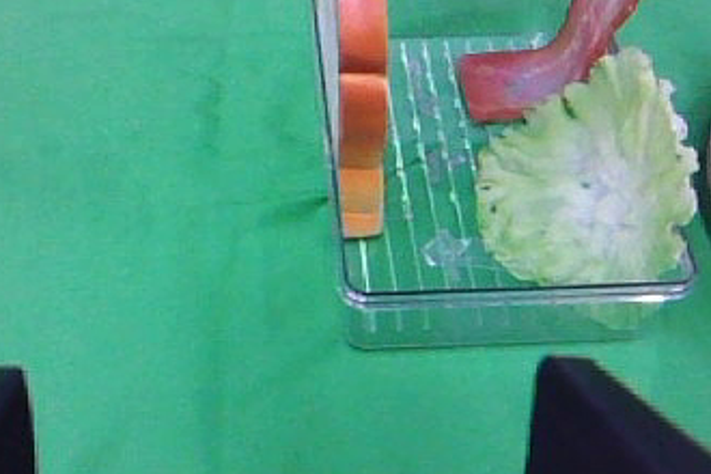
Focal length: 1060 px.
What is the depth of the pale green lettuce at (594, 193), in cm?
43.6
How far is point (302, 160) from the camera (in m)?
0.486
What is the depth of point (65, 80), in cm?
51.3
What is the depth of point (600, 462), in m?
0.098
